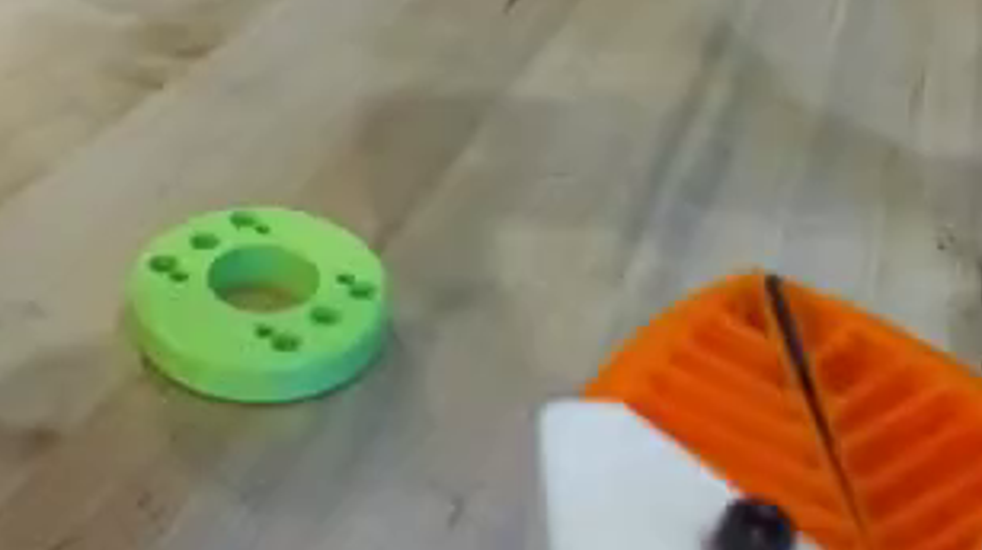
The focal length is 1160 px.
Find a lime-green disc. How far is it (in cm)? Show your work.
Position in the image: (257, 289)
Edges: (129, 305), (385, 305)
Size in the image = 385 - 129 = 256 px
Actual size: about 8.5 cm
Distance = focal length * actual size / size in the image = 1160 * 8.5 / 256 = 38.5 cm
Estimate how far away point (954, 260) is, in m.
0.518
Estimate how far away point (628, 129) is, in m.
0.568
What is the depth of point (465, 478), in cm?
37.3
